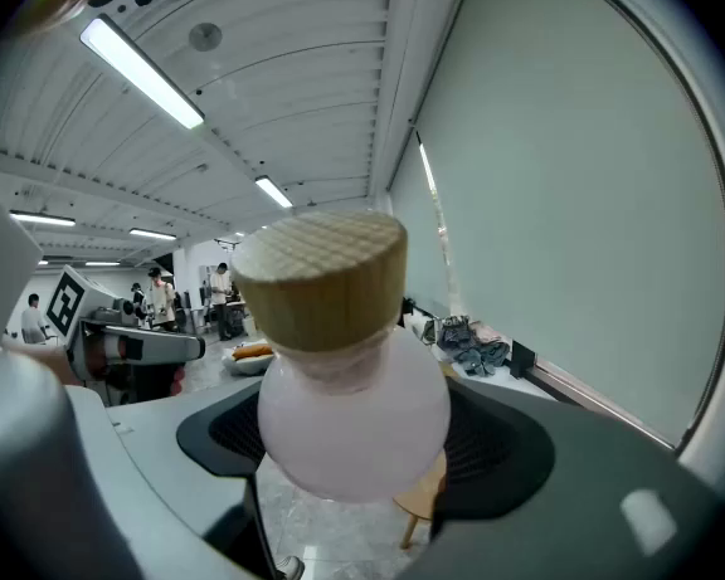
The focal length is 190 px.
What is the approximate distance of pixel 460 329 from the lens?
120.8 centimetres

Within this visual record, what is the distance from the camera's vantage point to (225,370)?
2.163 m

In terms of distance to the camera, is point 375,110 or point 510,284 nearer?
point 510,284

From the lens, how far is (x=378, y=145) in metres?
2.186

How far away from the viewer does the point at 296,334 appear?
0.042 metres

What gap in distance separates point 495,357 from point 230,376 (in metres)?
2.797

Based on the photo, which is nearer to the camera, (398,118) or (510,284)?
(510,284)

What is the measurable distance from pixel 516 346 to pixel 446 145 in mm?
1457

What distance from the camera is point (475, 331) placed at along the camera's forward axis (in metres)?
1.270

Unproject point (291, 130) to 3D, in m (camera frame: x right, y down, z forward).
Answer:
(-0.821, -1.887, 1.747)

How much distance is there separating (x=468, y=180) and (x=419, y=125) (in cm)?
96.8

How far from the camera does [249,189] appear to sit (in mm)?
2839

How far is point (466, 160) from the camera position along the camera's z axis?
101.3 cm

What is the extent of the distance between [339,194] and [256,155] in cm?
216.4

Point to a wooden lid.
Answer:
[324,279]

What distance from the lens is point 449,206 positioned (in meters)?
1.383

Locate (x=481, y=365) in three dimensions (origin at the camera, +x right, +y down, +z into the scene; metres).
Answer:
(0.739, 0.469, 1.037)

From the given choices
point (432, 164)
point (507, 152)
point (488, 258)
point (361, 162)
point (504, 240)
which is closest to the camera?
point (507, 152)
